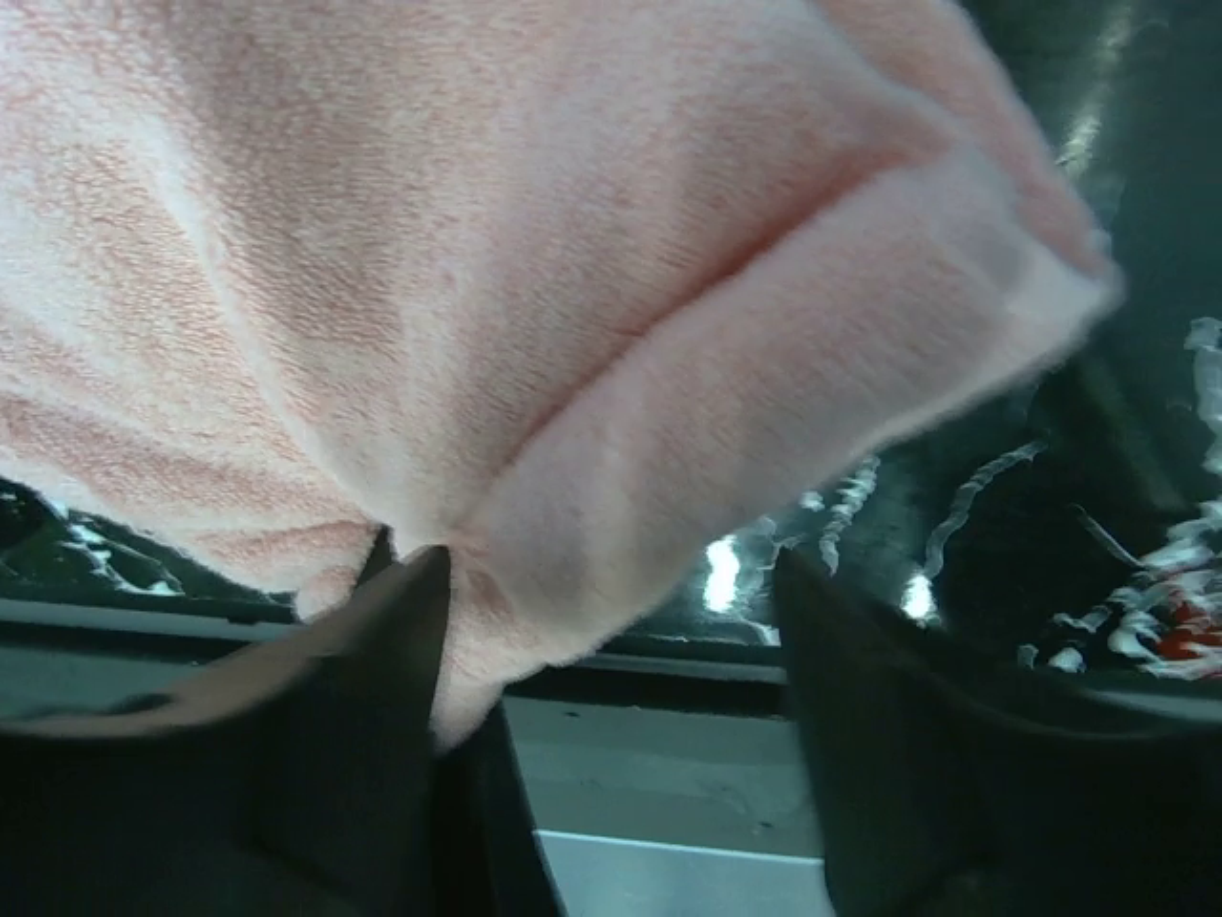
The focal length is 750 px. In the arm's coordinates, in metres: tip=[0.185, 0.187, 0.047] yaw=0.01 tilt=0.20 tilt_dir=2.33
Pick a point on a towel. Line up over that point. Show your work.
Towel: at (537, 287)
Going straight down, the gripper lands at: (610, 564)
Error right in the picture ≈ -0.014 m
Error up in the picture ≈ 0.051 m
Picture right, in the arm's axes = (cos(yaw), sin(yaw)) = (cos(0.01), sin(0.01)) = (1.000, 0.010)
Picture up, in the arm's axes = (-sin(yaw), cos(yaw)) = (-0.010, 1.000)
Move = error right × picture right + error up × picture up = -0.014 × (1.000, 0.010) + 0.051 × (-0.010, 1.000) = (-0.015, 0.051) m
Target = tip + move = (0.185, 0.187) + (-0.015, 0.051) = (0.170, 0.238) m
Distance to move = √((-0.015)² + 0.051²) = 0.053 m
Lined up before moving (within 0.02 m)? 0.053 ≥ 0.02, so no
